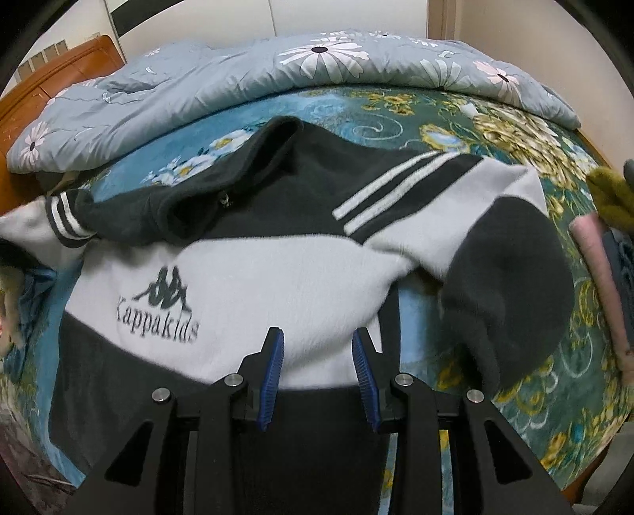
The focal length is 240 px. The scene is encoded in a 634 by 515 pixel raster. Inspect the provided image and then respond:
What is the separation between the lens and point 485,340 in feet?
0.38

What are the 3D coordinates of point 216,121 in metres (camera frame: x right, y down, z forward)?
(-0.198, -0.301, 0.386)

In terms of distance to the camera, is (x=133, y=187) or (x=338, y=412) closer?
(x=338, y=412)

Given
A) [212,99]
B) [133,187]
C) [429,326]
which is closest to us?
[429,326]

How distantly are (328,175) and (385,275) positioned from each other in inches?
5.22

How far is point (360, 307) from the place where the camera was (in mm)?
150

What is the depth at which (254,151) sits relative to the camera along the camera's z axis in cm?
21.0

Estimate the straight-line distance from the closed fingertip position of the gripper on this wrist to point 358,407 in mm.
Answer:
52

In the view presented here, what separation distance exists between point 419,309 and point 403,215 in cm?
7.8

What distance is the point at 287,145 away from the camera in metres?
0.23

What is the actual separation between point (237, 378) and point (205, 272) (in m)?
0.14

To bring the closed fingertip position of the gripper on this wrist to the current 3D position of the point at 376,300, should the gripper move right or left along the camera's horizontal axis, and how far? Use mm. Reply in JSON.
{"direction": "right", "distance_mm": 38}

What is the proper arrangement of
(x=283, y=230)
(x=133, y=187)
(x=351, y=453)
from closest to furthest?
(x=351, y=453) < (x=283, y=230) < (x=133, y=187)

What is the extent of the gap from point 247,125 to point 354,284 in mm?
353

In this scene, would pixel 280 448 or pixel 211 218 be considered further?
pixel 211 218

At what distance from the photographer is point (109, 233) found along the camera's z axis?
7.88 inches

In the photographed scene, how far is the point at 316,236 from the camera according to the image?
19.1cm

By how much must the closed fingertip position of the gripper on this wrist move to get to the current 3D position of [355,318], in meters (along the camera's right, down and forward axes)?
(0.023, -0.008, 0.019)

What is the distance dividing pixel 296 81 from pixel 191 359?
0.51 m

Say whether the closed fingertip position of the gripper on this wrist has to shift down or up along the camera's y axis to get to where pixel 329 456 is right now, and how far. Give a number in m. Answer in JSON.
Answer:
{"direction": "down", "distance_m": 0.075}

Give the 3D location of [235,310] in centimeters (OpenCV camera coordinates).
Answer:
(-5.8, 2.8, 16.6)

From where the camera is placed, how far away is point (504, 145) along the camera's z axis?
0.868ft

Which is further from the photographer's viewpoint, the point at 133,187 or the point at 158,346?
the point at 133,187

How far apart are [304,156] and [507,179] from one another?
0.716 feet

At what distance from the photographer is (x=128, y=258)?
0.22 meters

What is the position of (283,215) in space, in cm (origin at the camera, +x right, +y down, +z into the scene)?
(-2.9, -5.1, 21.3)

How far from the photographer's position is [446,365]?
14.8 cm
